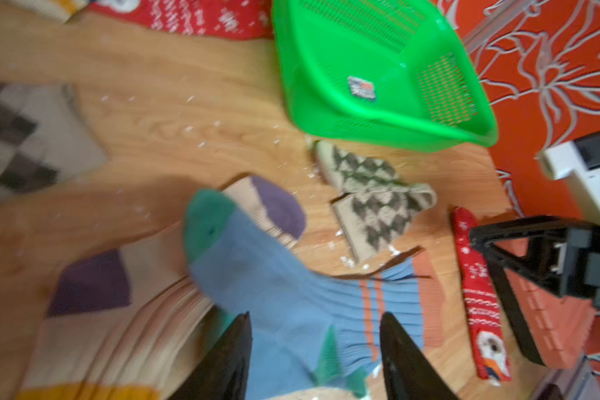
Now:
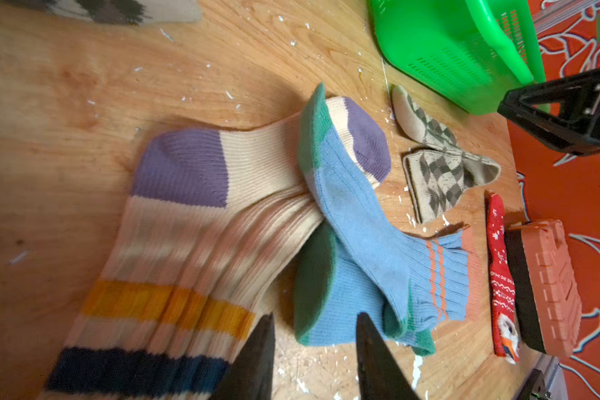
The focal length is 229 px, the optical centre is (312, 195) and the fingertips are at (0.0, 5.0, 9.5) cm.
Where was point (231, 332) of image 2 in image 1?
out of view
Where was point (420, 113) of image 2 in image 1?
[350, 158]
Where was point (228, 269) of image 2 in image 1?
[131, 357]
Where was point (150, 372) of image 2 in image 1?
out of view
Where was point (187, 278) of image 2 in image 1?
[95, 372]
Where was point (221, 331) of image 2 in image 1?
out of view
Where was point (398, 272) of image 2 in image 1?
[310, 324]
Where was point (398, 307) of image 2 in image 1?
[307, 359]
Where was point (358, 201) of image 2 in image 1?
[263, 267]
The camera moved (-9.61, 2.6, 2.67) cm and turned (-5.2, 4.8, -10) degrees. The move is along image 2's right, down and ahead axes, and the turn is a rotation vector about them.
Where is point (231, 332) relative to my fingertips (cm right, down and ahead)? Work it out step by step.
Same point in image 1: out of view, so can't triangulate
Depth ≈ 10.7 cm
Right of the camera ≈ -3.8 cm
Down from the camera ≈ 6.0 cm
Offset = (right, down, depth) − fingertips = (-3.8, 6.0, 10.7) − (0.0, 5.0, 9.5) = (-3.8, 1.0, 1.2) cm
Would closing now pinch that exact spot? maybe
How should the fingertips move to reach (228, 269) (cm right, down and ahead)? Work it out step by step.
Same point in image 1: (131, 357)
Lens distortion: small
With the camera's turn undone = (131, 357) rotated by (5.2, -4.8, 10) degrees = (84, 303)
Parallax in x = 84 − 228 = -144 px
Pixels from centre = 84 − 312 = -228 px
Depth = (focal length × move right − pixels from centre × move ahead) ÷ parallax = (229 × (-9.61) − (-228) × 2.67) ÷ (-144) = (-2200.69 − (-608.76)) ÷ (-144) = -1591.93 ÷ (-144) = 11.1 cm
Right of the camera ≈ -4.0 cm
Down from the camera ≈ 3.3 cm
Offset = (right, down, depth) − fingertips = (-4.0, 3.3, 11.1) − (0.0, 5.0, 9.5) = (-4.0, -1.7, 1.6) cm
Would closing now pinch that exact spot? no
